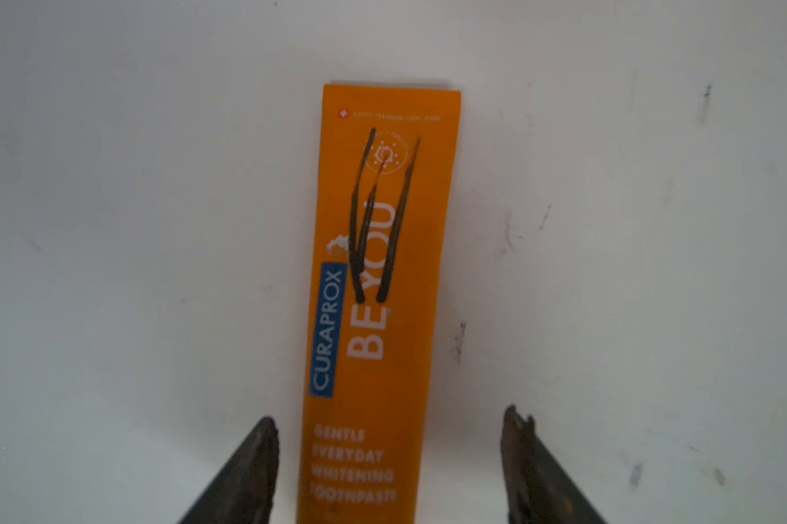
Before grasping the orange toothpaste tube at <388, 134>, what lateral and vertical alignment move is needed?
Options: right: 0.001 m; down: 0.058 m | right: 0.001 m; up: 0.058 m
right: 0.001 m; up: 0.058 m
Say the depth of the orange toothpaste tube at <388, 134>.
Options: 1.114 m | 0.523 m | 0.246 m | 0.116 m
0.116 m
